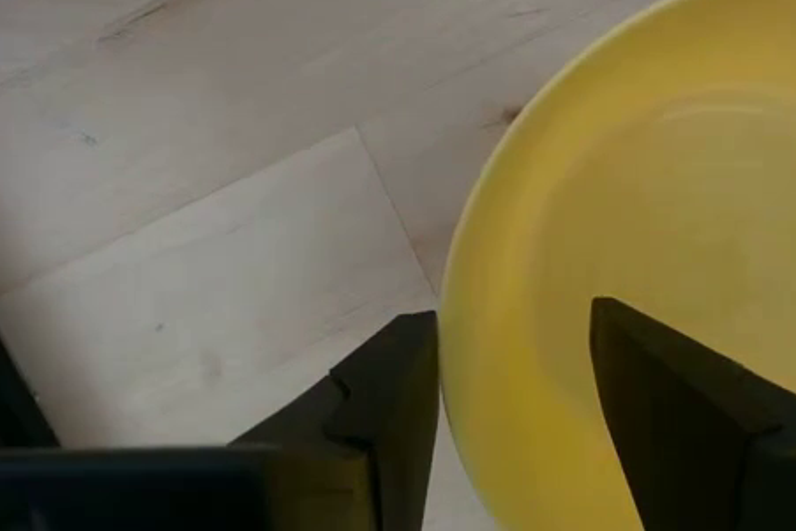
[INFO] hand-cam up/down offset from the gripper axis to the yellow bowl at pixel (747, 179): up: 0.02 m
[INFO] the yellow bowl axial distance ahead of gripper: 0.02 m
[INFO] the yellow bowl sideways correction: right: 0.05 m
